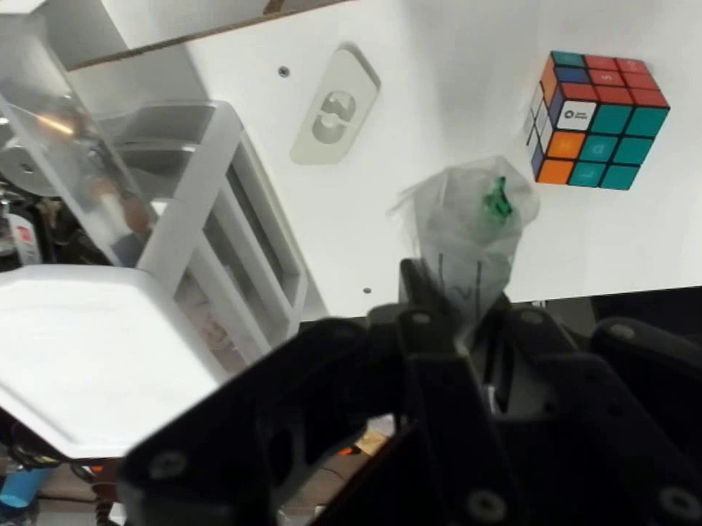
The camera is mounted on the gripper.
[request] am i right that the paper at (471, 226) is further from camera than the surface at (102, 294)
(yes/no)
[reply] no
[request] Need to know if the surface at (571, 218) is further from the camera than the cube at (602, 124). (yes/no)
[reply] yes
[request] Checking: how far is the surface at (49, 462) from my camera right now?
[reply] 102.7 centimetres
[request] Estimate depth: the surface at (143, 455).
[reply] 8.3 centimetres
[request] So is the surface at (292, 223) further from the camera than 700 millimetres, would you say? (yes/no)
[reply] no
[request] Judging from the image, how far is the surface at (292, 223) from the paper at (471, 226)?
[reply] 32.0 centimetres
